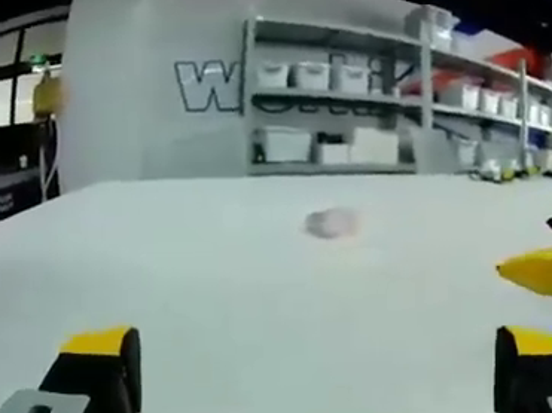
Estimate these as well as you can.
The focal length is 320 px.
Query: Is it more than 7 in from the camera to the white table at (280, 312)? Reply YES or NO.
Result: YES.
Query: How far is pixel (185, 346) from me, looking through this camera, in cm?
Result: 19.3 cm.
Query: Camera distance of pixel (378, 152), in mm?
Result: Roughly 2627 mm from the viewpoint.
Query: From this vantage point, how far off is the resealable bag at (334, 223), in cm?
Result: Roughly 44.0 cm.
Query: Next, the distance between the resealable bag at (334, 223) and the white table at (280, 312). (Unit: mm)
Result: approx 224 mm
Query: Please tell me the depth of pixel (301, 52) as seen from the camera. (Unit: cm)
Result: It's roughly 276.0 cm from the lens.
